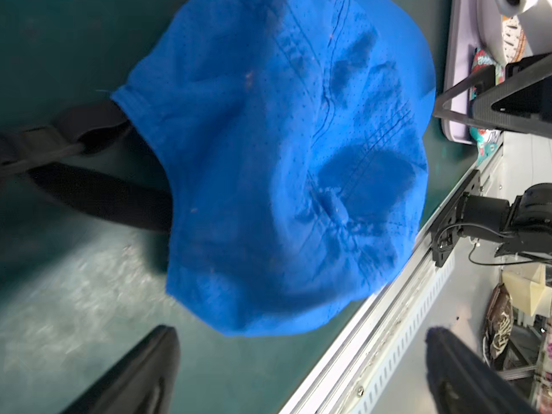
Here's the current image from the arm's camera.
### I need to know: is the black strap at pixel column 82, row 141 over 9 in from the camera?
no

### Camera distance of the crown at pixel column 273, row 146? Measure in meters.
0.10 m

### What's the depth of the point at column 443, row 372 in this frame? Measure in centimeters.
9 cm

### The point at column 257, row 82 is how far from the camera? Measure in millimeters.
101 mm

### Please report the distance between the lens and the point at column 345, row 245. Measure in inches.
5 in

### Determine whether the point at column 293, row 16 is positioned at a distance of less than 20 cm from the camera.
yes

